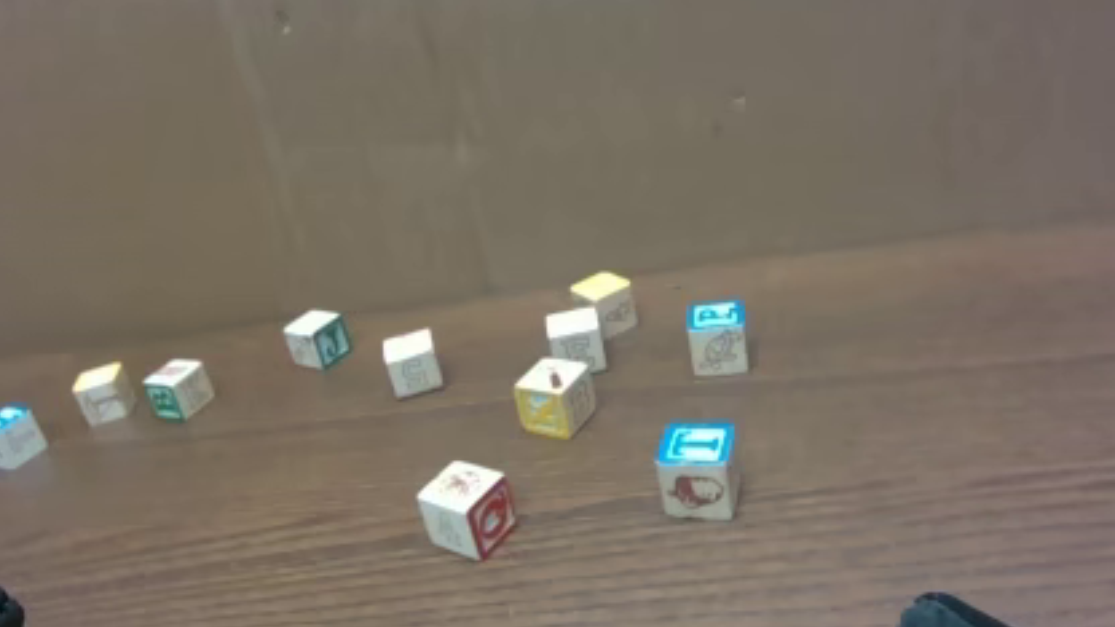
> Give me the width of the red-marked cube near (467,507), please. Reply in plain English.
Width-wise, the red-marked cube near (467,507) comes in at 4.7 cm.
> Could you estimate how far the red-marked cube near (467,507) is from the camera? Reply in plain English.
The red-marked cube near (467,507) sits 37.8 cm from the camera.
